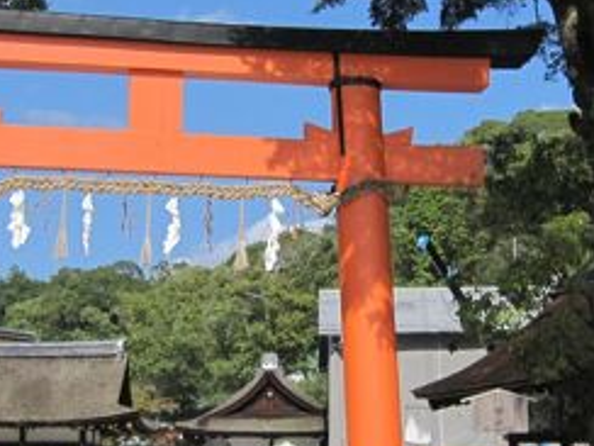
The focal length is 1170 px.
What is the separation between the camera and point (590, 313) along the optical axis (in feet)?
36.0

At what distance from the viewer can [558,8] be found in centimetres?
1180

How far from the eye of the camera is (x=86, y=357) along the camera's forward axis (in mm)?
30236

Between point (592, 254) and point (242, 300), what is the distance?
31323mm

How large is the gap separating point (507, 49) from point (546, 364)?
3039mm

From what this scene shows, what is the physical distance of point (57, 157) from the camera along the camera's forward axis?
10.6 m

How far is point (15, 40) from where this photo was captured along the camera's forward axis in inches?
420

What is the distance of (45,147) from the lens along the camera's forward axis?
10.6 m

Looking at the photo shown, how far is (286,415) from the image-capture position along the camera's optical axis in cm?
2961

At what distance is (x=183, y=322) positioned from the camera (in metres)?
41.7

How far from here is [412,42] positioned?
1110cm

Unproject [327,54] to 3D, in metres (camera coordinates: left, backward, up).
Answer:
(-0.29, -11.09, 1.60)

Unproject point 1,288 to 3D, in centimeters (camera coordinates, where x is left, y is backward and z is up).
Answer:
(1871, -7487, -417)

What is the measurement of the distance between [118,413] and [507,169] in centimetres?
1819

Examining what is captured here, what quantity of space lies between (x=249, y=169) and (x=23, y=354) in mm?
21094

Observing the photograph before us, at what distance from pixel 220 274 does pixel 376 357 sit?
35896mm

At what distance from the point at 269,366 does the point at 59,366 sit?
17.5ft

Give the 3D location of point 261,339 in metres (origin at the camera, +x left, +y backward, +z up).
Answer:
(1.20, -40.29, -4.03)
